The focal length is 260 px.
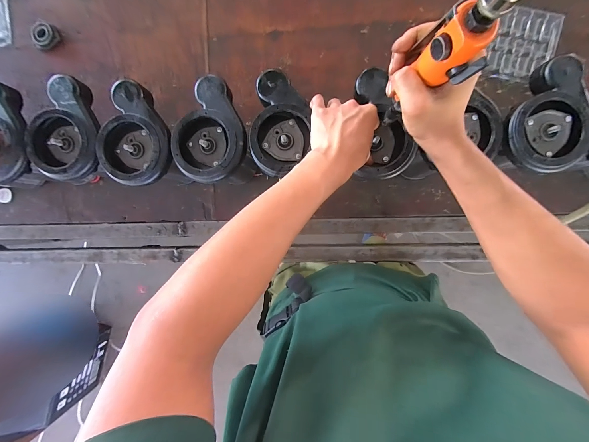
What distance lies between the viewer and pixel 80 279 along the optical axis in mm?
1460

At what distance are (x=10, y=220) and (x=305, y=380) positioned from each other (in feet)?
2.767

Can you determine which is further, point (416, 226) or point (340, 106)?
point (416, 226)

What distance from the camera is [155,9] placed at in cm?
61.6

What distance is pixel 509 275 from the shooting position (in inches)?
11.27

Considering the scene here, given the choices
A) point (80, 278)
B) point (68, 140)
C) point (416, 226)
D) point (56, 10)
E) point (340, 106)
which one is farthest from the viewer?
point (80, 278)

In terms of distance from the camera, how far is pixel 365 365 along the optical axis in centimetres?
24.4

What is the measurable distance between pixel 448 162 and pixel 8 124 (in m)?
0.694

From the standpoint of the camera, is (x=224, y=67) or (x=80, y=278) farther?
(x=80, y=278)

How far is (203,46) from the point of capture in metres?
0.608

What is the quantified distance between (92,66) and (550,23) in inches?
40.06

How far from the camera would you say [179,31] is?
0.611 m

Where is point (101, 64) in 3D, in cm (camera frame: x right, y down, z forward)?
(-45.7, -37.1, 61.7)

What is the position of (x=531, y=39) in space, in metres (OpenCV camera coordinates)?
(0.499, -0.382, 0.547)

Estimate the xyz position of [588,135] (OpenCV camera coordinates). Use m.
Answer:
(0.429, -0.126, 0.379)

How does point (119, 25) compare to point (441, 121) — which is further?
point (119, 25)

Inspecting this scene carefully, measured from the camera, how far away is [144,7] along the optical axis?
2.021 feet

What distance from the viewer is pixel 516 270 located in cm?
27.9

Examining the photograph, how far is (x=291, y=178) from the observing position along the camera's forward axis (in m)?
0.280

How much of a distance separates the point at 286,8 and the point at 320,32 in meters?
0.093

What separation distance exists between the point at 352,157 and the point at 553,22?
62.2cm

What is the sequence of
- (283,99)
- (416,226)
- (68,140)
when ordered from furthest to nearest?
(416,226) > (68,140) > (283,99)

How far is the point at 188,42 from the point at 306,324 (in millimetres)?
671
